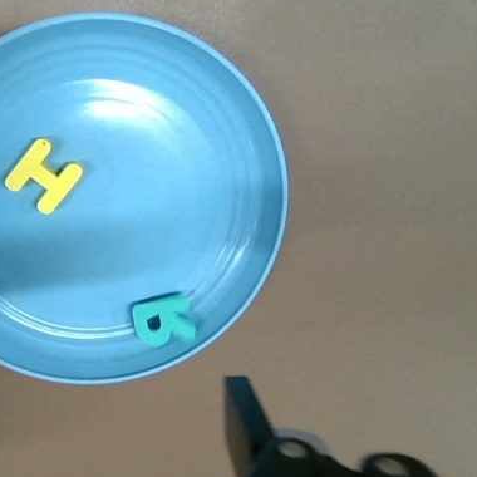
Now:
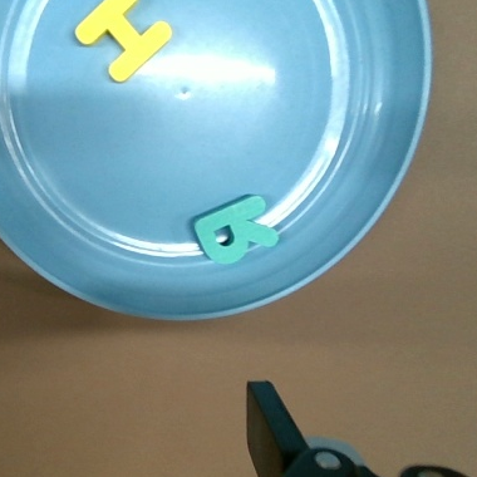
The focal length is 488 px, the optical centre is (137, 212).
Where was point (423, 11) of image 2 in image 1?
[279, 138]
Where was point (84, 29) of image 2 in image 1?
[12, 179]
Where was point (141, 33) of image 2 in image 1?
[57, 175]
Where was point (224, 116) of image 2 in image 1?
[136, 223]
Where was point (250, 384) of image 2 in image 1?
on the gripper
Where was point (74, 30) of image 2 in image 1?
[4, 181]
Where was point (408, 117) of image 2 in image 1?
[280, 212]
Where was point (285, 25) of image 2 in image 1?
[176, 148]
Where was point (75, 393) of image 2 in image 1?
[50, 443]
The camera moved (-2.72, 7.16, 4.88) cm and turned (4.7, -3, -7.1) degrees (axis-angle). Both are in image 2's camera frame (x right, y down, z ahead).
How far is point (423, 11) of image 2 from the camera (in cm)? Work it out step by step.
Match in image 1: (279, 138)
Lens distortion: small
Corrected for the turn = (279, 138) rotated by (-4.7, 3, 7.1) degrees = (312, 197)
Disparity in y = 197 - 11 = 186 px
Pixels from centre = 197 - 212 = -15 px
Depth = (focal length * move down - pixels from centre * move ahead) / disparity = (488 * 7.16 - (-15) * 4.88) / 186 = (3494.08 - (-73.2)) / 186 = 3567.28 / 186 = 19.2 cm
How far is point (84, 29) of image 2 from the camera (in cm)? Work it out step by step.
Match in image 1: (12, 179)
Lens distortion: small
Corrected for the turn = (12, 179) rotated by (-4.7, 3, 7.1) degrees = (42, 206)
Disparity in y = 206 - 29 = 177 px
Pixels from centre = 206 - 212 = -6 px
Depth = (focal length * move down - pixels from centre * move ahead) / disparity = (488 * 7.16 - (-6) * 4.88) / 177 = (3494.08 - (-29.28)) / 177 = 3523.36 / 177 = 19.9 cm
